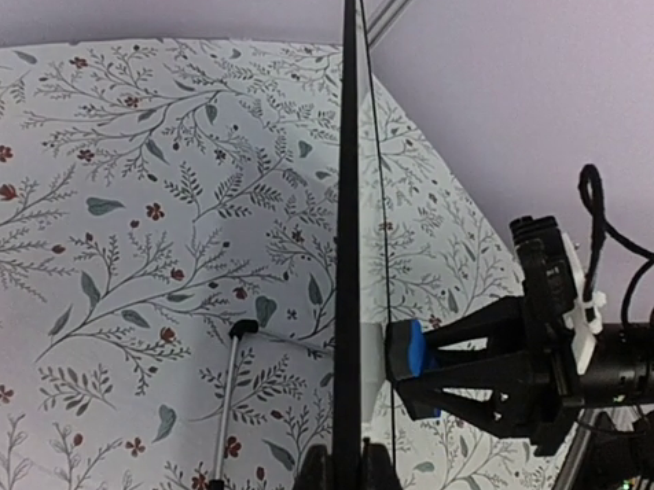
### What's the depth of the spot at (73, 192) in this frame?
roughly 34.1cm

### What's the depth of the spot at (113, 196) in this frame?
roughly 36.1cm

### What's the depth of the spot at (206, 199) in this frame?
roughly 41.7cm

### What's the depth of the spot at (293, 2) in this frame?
roughly 61.3cm

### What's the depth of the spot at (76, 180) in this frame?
roughly 34.8cm

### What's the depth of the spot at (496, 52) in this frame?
roughly 66.4cm

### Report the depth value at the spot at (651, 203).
roughly 56.9cm

